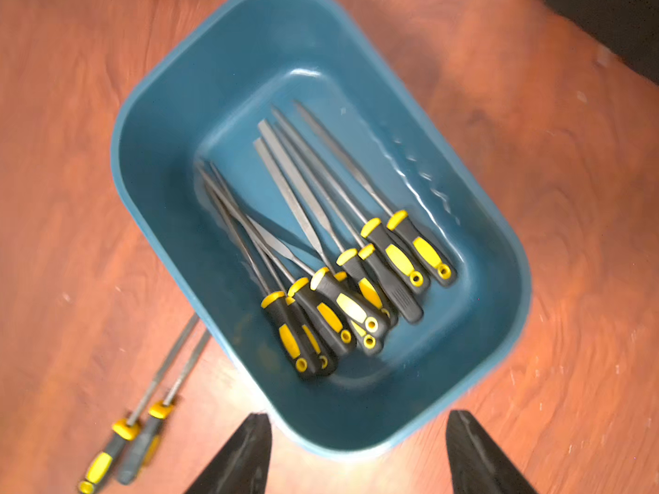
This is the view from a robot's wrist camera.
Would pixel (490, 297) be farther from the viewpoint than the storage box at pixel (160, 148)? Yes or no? no
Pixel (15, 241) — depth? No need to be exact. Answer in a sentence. From where the picture was taken, pixel (15, 241) is about 29 centimetres away.
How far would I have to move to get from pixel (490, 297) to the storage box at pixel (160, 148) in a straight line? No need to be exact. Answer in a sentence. Measured in 3D, the distance from pixel (490, 297) to the storage box at pixel (160, 148) is 25 centimetres.
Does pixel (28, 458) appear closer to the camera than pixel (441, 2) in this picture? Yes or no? no
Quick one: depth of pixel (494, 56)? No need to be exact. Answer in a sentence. From the look of it, pixel (494, 56) is 22 centimetres from the camera.
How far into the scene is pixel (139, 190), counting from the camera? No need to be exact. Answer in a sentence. From the lens, pixel (139, 190) is about 22 centimetres away.
